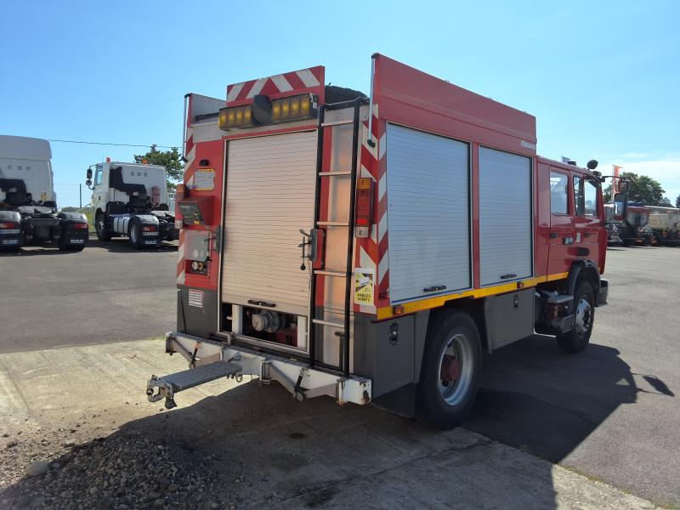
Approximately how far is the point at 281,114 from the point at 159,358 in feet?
11.8

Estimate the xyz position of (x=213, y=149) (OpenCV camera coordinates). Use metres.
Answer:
(-1.17, -0.98, 4.91)

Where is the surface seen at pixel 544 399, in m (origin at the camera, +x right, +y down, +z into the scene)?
(2.14, 1.51, 5.52)

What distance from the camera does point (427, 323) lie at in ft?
14.5

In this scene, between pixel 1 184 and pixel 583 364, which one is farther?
pixel 1 184

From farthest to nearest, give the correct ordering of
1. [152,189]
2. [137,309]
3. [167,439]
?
[152,189], [137,309], [167,439]

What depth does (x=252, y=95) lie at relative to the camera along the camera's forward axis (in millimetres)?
4562

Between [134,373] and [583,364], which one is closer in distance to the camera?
[134,373]

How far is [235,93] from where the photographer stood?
4695 mm

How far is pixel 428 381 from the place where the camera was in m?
4.36

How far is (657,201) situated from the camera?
215 ft

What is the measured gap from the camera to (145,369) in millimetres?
5941

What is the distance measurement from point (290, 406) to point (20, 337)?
14.1 ft

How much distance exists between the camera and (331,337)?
160 inches

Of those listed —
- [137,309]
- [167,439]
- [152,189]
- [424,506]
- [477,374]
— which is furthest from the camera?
[152,189]

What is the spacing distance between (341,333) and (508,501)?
159 cm

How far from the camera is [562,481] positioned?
3.76 m

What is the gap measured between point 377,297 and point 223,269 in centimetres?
172

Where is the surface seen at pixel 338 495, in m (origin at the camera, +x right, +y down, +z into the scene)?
(-0.01, 1.57, 3.45)

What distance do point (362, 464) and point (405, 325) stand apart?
3.54 feet

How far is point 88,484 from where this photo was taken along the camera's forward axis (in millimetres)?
3395

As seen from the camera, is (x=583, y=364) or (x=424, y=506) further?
(x=583, y=364)

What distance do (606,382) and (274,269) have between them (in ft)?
13.9
